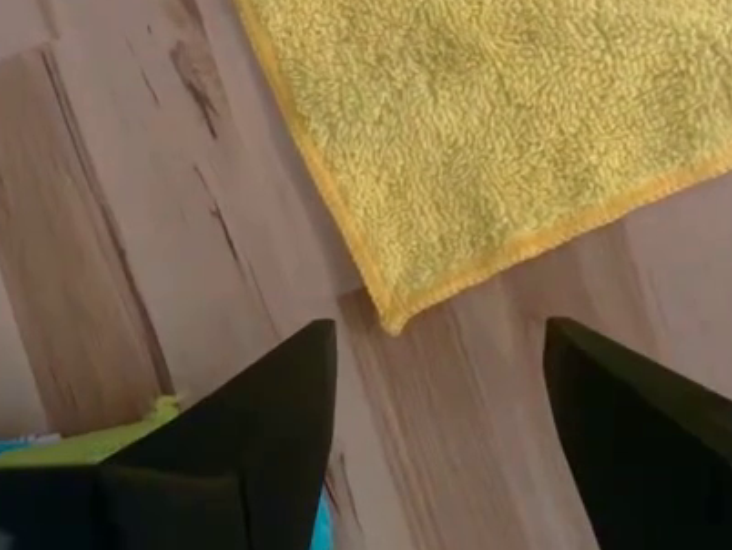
Compute the distance along the gripper's forward axis from the finger tips to the yellow towel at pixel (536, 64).
Options: 4.4 in | 2.9 in
=> 2.9 in
left or right of the jaws: the yellow towel
Options: left | right
=> right
